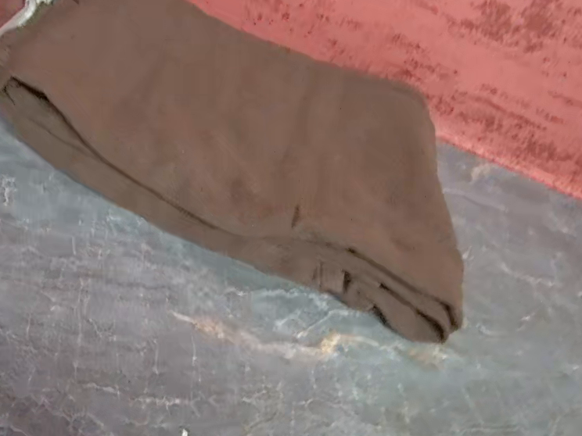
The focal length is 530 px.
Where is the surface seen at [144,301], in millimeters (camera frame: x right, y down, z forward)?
(-90, 48, 313)

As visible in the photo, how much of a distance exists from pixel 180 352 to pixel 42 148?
15.6cm

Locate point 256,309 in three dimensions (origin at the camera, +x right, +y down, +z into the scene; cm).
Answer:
(-2.5, 5.5, 35.0)

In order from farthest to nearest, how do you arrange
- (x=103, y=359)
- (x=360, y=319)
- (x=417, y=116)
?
1. (x=417, y=116)
2. (x=360, y=319)
3. (x=103, y=359)

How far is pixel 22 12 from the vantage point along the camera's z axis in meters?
0.515

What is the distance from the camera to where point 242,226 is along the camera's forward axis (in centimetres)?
35.5

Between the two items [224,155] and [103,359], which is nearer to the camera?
[103,359]

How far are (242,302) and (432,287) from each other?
12.1cm

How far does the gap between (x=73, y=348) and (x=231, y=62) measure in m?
0.282

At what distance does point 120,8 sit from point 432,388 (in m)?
0.351

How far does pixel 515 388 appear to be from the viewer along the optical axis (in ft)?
1.322

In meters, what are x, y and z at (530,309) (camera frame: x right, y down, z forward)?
(0.165, 0.061, 0.464)

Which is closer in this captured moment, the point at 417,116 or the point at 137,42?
the point at 137,42

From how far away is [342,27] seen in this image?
1.791 feet

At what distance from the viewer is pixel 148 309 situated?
0.311 meters

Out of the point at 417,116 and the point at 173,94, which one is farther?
the point at 417,116

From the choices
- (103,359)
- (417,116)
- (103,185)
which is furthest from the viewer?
(417,116)

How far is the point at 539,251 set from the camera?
1.690ft

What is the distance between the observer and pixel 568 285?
0.501 metres

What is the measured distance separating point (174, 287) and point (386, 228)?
15.7cm

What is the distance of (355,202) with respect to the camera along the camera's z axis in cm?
41.2

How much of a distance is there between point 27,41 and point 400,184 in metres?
0.299

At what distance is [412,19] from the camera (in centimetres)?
53.4
